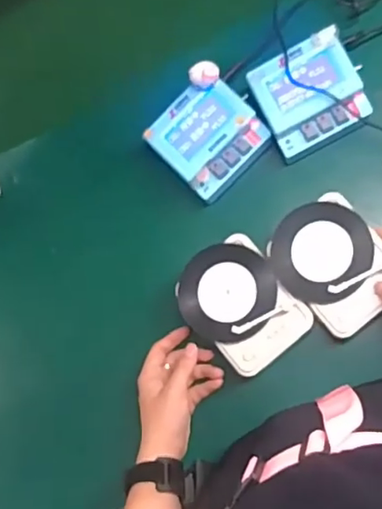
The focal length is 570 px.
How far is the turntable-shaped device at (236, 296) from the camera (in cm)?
58.7
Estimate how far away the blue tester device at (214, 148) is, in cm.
62.3
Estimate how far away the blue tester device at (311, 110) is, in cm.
60.4
